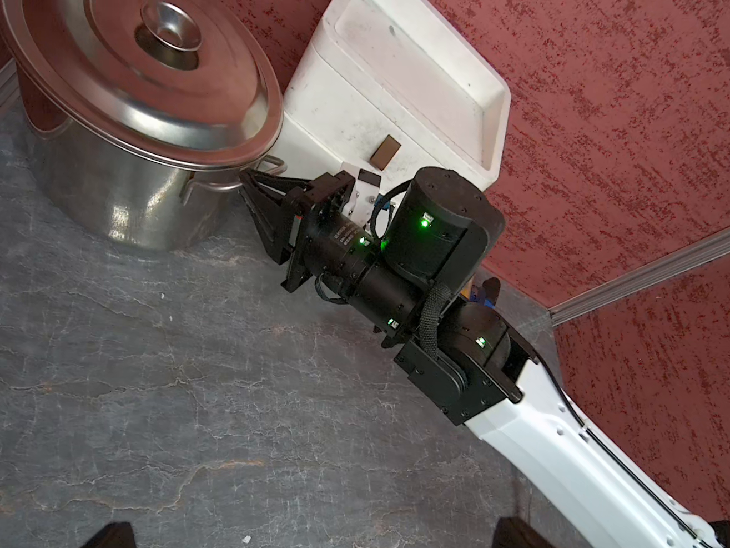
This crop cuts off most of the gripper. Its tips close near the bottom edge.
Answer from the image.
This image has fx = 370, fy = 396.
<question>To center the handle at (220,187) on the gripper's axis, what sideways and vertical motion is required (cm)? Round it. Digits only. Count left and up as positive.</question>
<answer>(10, 3)</answer>
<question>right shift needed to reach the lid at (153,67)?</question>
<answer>No.</answer>
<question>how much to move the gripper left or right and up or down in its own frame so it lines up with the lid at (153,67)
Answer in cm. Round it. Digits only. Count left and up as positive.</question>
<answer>(15, 13)</answer>
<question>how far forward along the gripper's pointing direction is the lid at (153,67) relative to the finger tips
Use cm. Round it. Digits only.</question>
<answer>34</answer>
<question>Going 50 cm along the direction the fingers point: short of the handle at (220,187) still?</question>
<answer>No.</answer>
